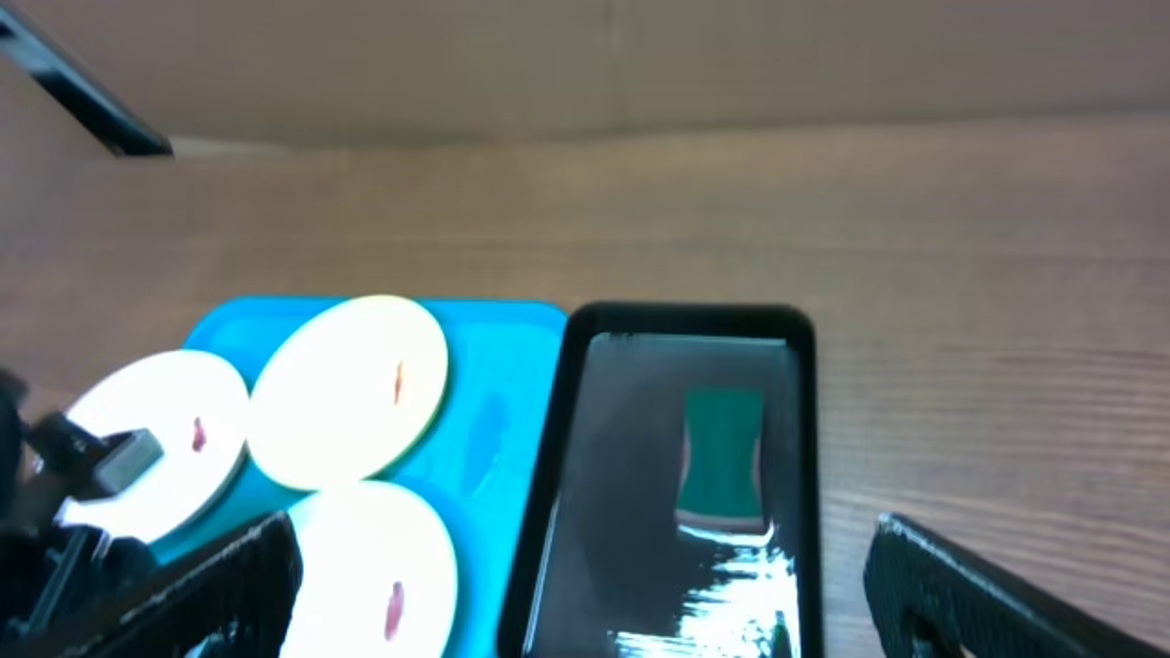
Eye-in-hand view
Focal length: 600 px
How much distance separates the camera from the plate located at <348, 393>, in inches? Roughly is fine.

around 21 in

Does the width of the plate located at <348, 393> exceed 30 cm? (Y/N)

N

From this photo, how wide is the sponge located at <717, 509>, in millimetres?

around 49 mm

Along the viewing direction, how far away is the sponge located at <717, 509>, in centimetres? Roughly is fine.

around 37 cm

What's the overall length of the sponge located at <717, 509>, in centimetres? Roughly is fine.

around 9 cm

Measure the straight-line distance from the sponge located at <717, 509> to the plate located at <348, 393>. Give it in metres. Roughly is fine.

around 0.33 m

